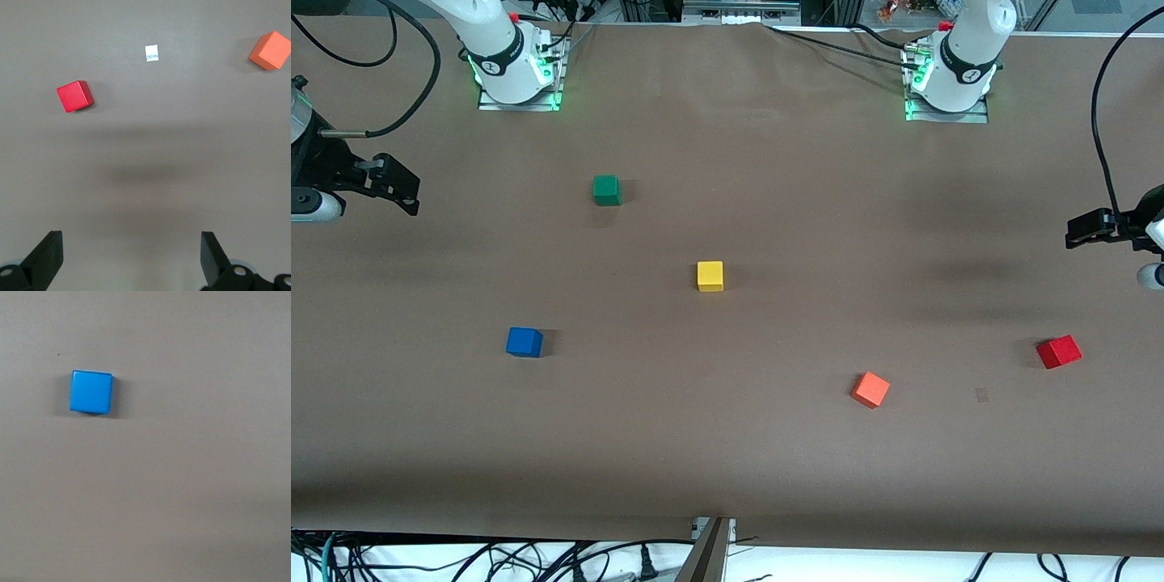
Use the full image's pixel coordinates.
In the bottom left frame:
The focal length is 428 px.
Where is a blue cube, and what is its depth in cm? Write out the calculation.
Pixel: (90, 392)
Opposite edges: (69, 391), (112, 394)
Size in the image = sqrt((112 - 69)^2 + (394 - 391)^2) = 43 px
Real size: about 5.3 cm
Distance = focal length * real size / size in the image = 428 * 5.3 / 43 = 52.8 cm
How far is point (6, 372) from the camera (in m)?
0.571
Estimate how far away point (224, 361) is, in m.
0.579
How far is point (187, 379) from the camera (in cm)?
58.1
